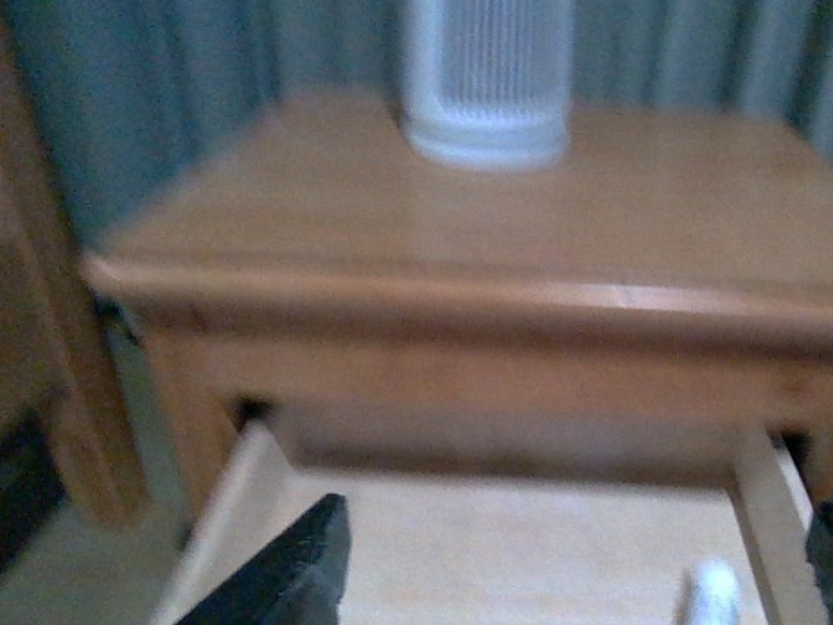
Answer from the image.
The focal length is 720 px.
[INFO] sideways move to the drawer at (508, 606) (mm; count right as positive): -10
[INFO] forward distance from the jaw tips along the gripper's pointing direction to the drawer at (508, 606) (mm): 233
[INFO] Image up/down needed from the tool axis for the drawer at (508, 606): down
